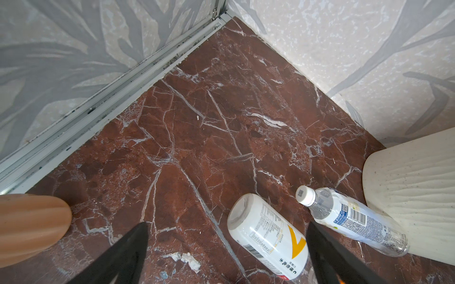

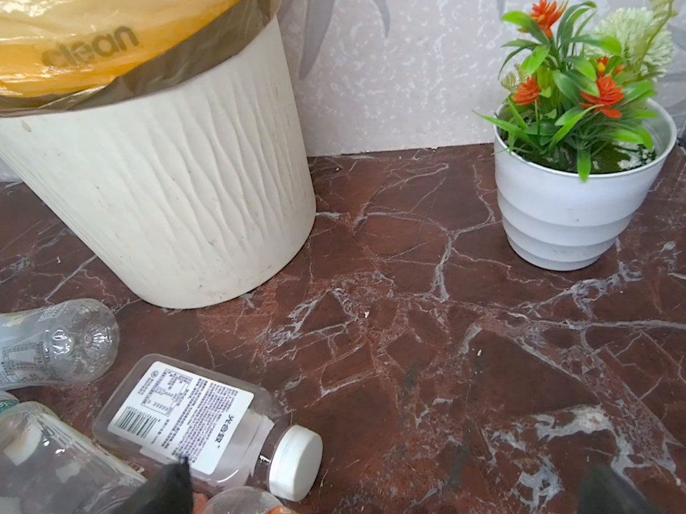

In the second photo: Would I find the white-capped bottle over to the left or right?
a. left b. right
a

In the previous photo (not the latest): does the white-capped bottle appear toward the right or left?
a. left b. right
b

